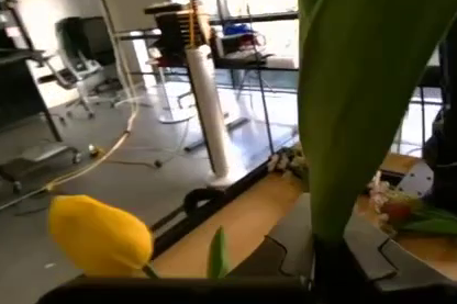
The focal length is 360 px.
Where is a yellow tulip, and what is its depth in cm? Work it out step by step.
Location: (102, 236)
Edge pixels: (48, 220), (148, 260)
Apparent span = √((148 - 48)² + (260 - 220)²) = 108 px
Actual span ≈ 4.7 cm
Distance from the camera = focal length · actual span / apparent span = 360 · 4.7 / 108 = 15.7 cm
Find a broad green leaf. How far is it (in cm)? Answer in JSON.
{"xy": [378, 17], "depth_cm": 6.2}
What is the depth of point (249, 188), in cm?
77.1
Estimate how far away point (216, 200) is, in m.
0.707
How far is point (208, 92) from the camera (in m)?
2.396
